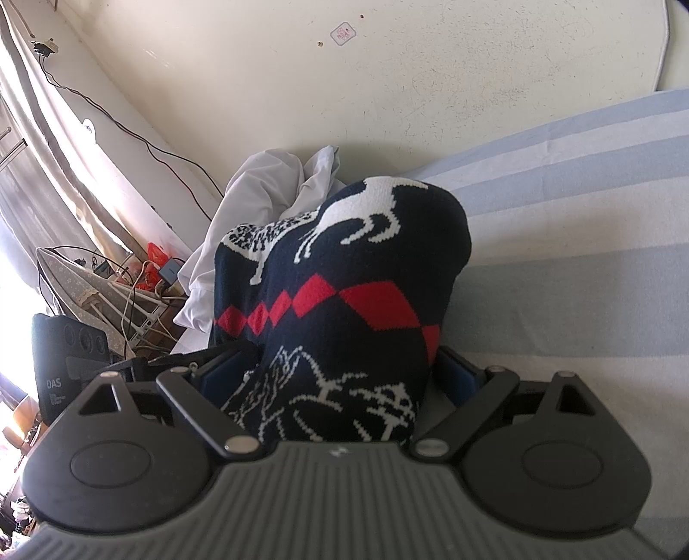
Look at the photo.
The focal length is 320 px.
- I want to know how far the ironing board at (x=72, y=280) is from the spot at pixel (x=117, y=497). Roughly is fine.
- 94 centimeters.
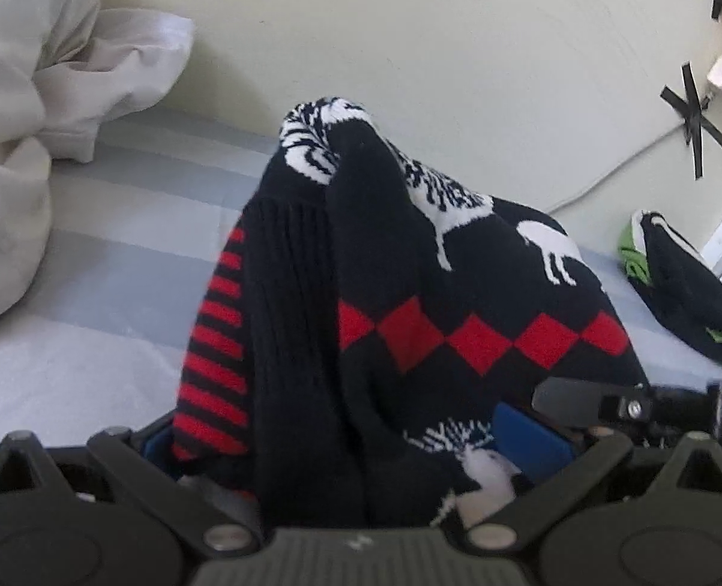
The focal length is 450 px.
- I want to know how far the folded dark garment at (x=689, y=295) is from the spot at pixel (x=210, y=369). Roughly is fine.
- 65 centimeters.
